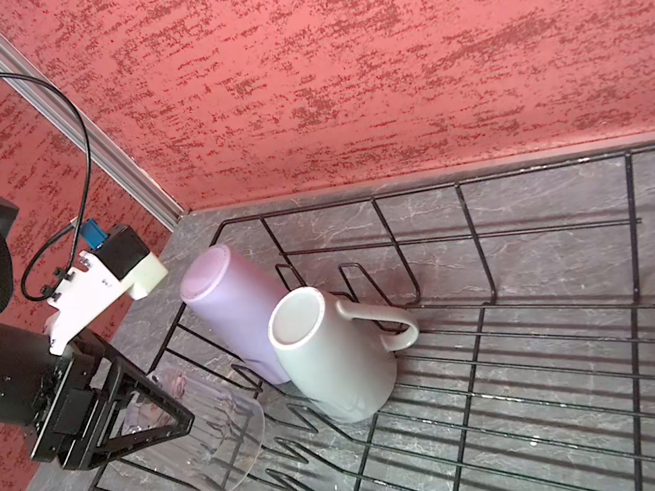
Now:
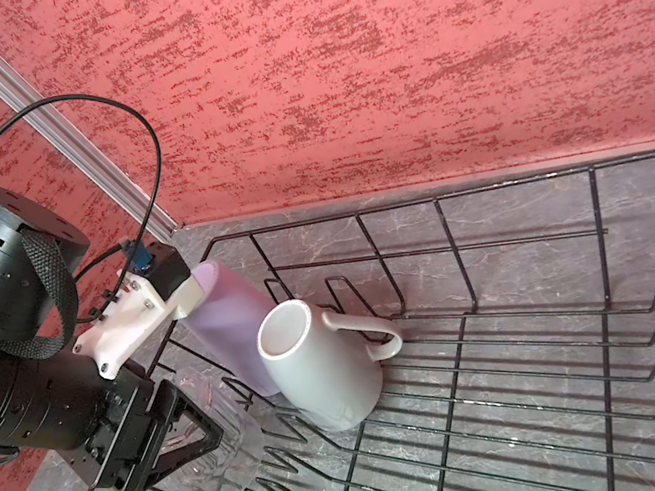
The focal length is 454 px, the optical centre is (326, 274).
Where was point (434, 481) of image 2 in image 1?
[451, 478]
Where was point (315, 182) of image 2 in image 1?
[325, 168]
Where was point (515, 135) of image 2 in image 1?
[537, 119]
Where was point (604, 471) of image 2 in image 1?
[632, 474]
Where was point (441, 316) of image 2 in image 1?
[458, 306]
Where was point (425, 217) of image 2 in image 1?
[441, 204]
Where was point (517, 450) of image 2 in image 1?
[539, 448]
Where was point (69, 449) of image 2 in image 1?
moved
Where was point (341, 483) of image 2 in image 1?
[353, 476]
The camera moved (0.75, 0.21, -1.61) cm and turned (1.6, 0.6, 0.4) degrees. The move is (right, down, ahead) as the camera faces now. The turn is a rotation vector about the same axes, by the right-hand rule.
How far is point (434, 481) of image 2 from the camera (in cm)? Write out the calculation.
In image 1: (451, 478)
Lens distortion: small, but non-square pixels can throw off triangulation
Depth ≈ 36.7 cm
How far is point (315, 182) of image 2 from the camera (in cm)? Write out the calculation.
In image 1: (325, 168)
Lens distortion: small, but non-square pixels can throw off triangulation
Depth ≈ 67.7 cm
